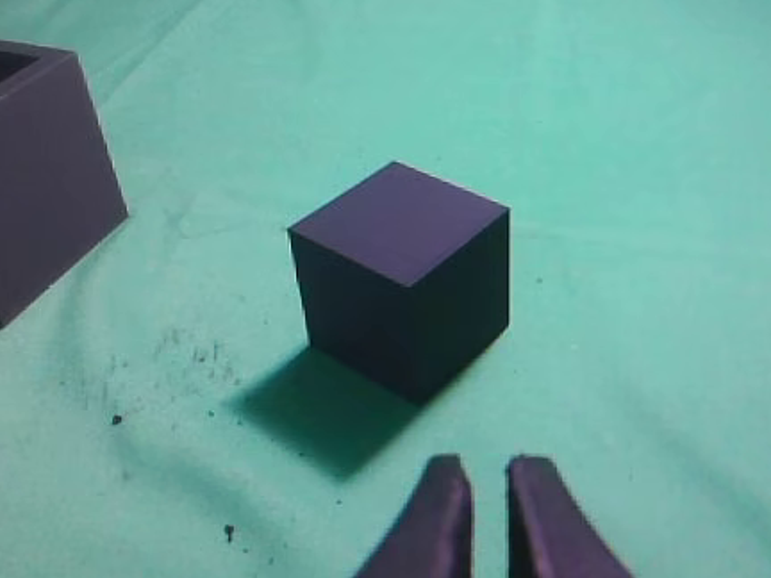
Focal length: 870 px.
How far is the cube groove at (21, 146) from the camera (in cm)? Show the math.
Actual span ≈ 10.3 cm
Edges: (21, 43), (21, 313)
Span in the image = 313 − 43 = 270 px
Depth = focal length × actual span / span in the image = 870 × 10.3 / 270 = 33.2 cm
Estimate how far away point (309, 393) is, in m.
0.301
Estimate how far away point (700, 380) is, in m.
0.303
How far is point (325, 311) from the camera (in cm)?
30.3
